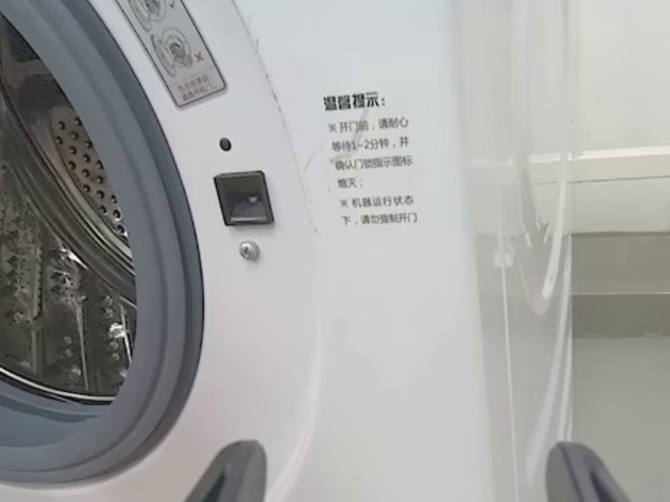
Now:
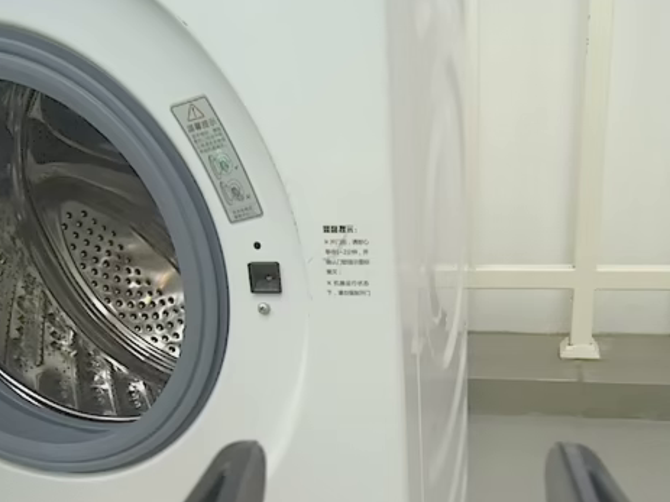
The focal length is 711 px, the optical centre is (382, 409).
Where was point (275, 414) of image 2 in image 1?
[287, 403]
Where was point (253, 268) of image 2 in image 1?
[225, 184]
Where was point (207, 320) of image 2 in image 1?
[168, 272]
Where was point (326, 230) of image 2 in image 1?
[330, 106]
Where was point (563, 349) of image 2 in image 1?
out of view
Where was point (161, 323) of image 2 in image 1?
hidden
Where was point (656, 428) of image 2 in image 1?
out of view
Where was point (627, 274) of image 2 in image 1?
out of view
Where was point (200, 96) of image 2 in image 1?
out of view
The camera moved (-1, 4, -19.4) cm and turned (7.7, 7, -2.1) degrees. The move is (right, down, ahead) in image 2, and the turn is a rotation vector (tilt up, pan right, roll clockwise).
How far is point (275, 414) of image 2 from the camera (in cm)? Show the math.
Match in image 1: (287, 403)
Lens distortion: small
With the camera's turn undone = (287, 403) rotated by (-7.7, -7, 2.1) degrees = (194, 495)
Shift in x = 194 - 275 = -81 px
Pixels from centre = 194 - 382 = -188 px
Depth = (focal length × move right - pixels from centre × move ahead) / shift = (711 × (-1) - (-188) × (-19.4)) / (-81) = (-711 - 3647.2) / (-81) = -4358.2 / (-81) = 53.8 cm
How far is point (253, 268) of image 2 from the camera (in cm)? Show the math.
Match in image 1: (225, 184)
Lens distortion: small
With the camera's turn undone = (225, 184) rotated by (-7.7, -7, 2.1) degrees = (145, 273)
Shift in x = 145 - 253 = -108 px
Pixels from centre = 145 - 382 = -237 px
Depth = (focal length × move right - pixels from centre × move ahead) / shift = (711 × (-1) - (-237) × (-19.4)) / (-108) = (-711 - 4597.8) / (-108) = -5308.8 / (-108) = 49.2 cm
